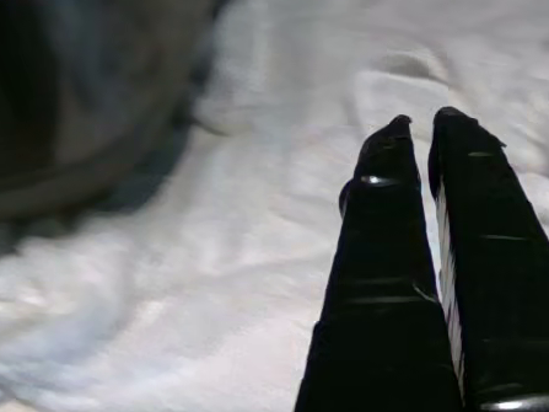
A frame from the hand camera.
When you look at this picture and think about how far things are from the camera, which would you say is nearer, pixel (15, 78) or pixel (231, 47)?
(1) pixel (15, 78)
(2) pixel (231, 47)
1
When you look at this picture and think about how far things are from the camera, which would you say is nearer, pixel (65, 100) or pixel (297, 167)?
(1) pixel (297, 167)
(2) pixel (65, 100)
2
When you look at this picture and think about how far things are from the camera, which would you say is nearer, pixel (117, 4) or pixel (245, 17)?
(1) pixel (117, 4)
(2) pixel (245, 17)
1
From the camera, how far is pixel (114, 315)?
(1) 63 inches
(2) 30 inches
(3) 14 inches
3
